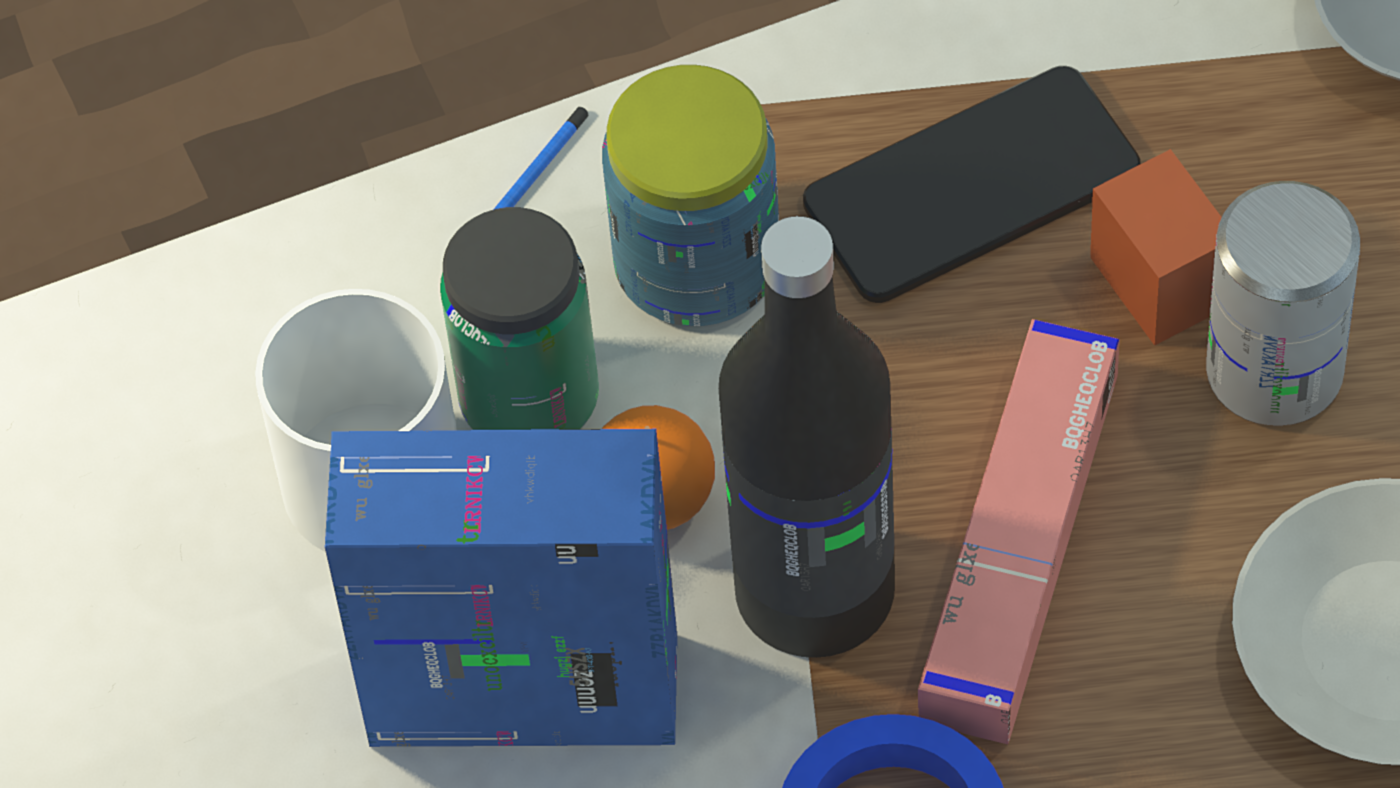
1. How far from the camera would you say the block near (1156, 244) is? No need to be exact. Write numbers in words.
Two hundred forty centimetres.
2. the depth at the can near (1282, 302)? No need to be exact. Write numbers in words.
Two hundred thirty-two centimetres.
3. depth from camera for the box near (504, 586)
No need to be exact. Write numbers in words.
Two hundred twenty-two centimetres.
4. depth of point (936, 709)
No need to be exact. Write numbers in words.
Two hundred thirty-three centimetres.
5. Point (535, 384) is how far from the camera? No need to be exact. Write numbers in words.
Two hundred thirty-eight centimetres.
